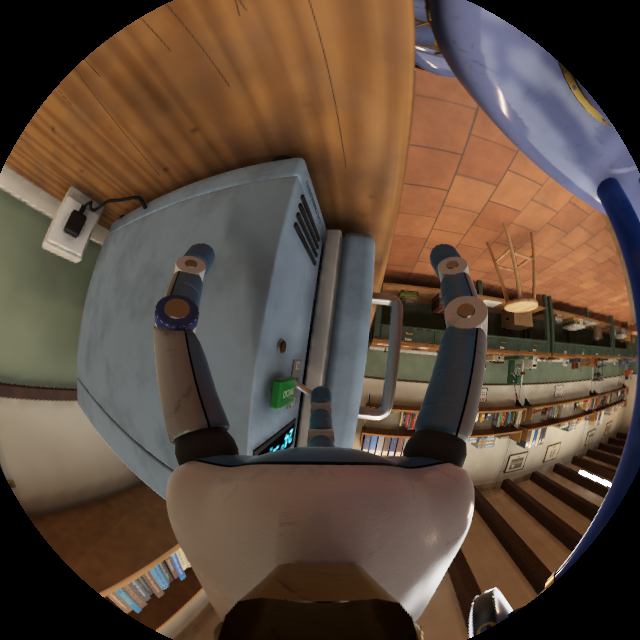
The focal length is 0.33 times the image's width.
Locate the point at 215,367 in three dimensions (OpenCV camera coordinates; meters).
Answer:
(-0.074, 0.034, 0.135)

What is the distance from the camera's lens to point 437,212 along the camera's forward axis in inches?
47.58

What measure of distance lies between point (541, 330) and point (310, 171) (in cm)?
422.9

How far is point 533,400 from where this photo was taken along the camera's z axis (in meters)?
1.996

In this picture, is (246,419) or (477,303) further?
(246,419)

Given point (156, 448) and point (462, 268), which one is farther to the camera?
point (156, 448)

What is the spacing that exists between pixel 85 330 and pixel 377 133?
498mm

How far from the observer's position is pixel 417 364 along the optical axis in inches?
100.75

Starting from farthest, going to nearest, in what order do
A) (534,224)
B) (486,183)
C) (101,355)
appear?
1. (534,224)
2. (486,183)
3. (101,355)

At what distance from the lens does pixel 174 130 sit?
119 mm

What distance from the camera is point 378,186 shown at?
0.671 feet

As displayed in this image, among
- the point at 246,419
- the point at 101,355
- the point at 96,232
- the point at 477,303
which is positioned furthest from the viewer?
the point at 96,232

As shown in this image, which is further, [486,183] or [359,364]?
[486,183]

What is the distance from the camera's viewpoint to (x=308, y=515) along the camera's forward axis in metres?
0.019

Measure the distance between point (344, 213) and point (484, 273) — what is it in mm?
2419

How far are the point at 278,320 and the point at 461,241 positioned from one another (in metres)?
1.909

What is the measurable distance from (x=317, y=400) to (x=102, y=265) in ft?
1.351

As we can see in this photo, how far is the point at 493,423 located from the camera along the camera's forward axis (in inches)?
79.54

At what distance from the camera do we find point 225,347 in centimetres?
13.6

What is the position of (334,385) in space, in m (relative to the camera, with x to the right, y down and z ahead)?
(0.016, 0.073, 0.230)

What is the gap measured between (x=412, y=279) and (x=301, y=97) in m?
2.649

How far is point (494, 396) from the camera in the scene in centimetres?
221.2

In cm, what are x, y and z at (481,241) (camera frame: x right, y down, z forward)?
(136.8, -66.5, 134.7)
